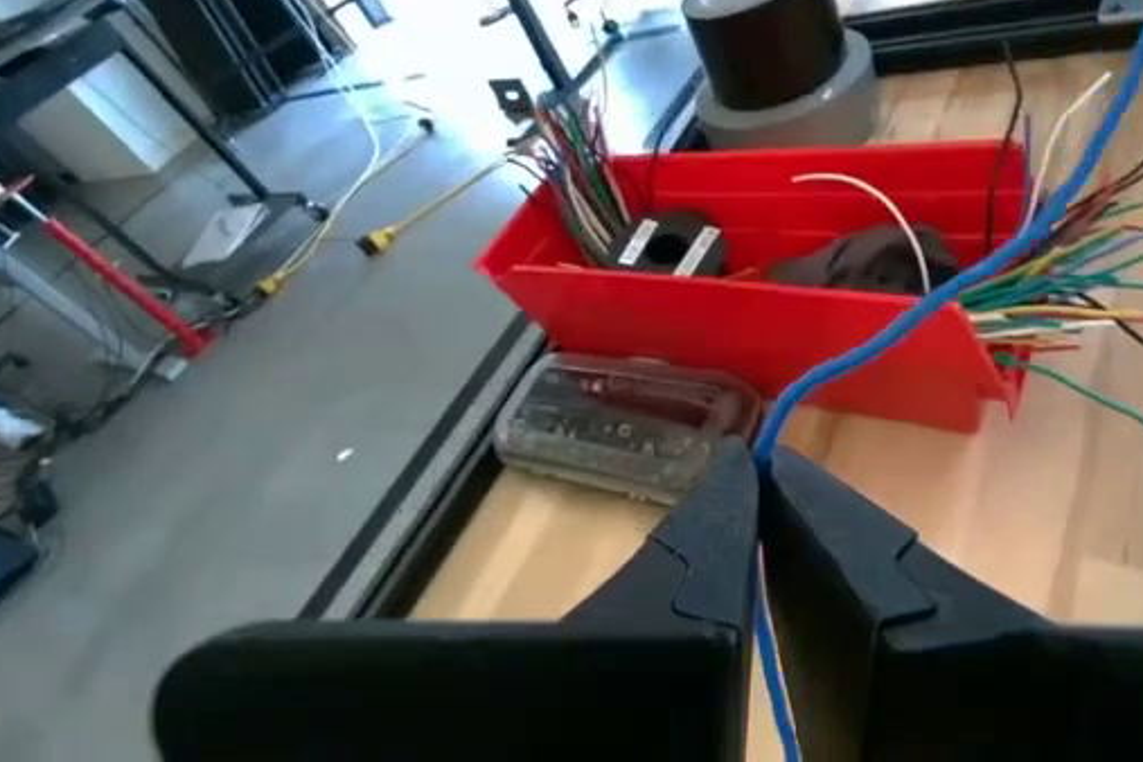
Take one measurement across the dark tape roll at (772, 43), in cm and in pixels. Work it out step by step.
True size ≈ 9.7 cm
Edges: (699, 51), (834, 6)
Size in the image = √((834 - 699)² + (51 - 6)²) = 142 px
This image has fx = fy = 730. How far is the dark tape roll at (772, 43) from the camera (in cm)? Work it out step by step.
Distance = focal length × true size / size in the image = 730 × 9.7 / 142 = 49.9 cm
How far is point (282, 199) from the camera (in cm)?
288.4
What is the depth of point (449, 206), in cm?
265.9
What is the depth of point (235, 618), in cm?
160.3
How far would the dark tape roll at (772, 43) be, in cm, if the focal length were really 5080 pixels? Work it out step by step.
Distance = focal length × true size / size in the image = 5080 × 9.7 / 142 = 347.0 cm
